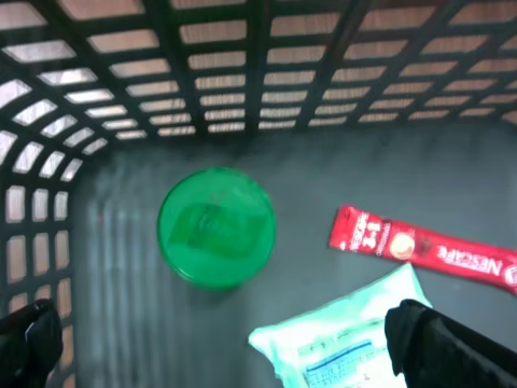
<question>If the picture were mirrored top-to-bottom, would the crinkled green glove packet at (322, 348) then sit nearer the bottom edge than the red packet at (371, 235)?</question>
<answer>no</answer>
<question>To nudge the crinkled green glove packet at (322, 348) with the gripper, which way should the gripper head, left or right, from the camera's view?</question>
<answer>right</answer>
